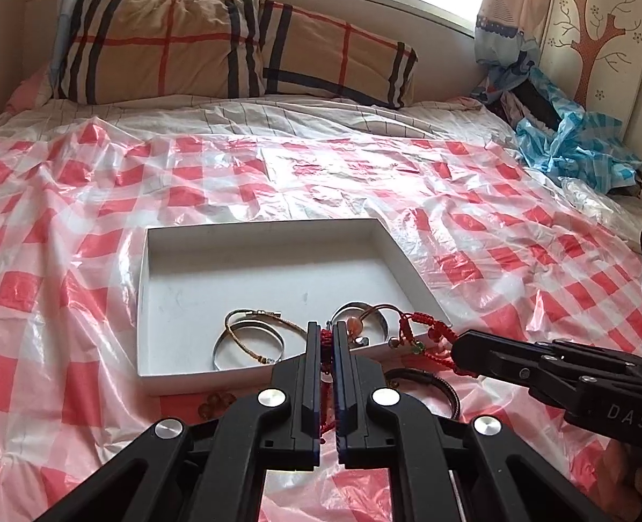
Tell me how far into the scene point x=423, y=408 sits, measured from the camera.
Looks like 3.0 inches.
Tell me how far into the scene point x=425, y=142 sits, measured from the camera.
Looks like 31.7 inches.
Tell me how far into the scene point x=197, y=153 sits, measured from the camera.
Looks like 23.7 inches.
Tell me how far into the scene point x=569, y=85 sits, measured from the camera.
Looks like 44.8 inches.
Tell me how far into the scene point x=219, y=44 sits, measured from the camera.
Looks like 30.1 inches.
Tell me how far into the scene point x=248, y=376 sits, measured from the camera.
Looks like 9.6 inches.
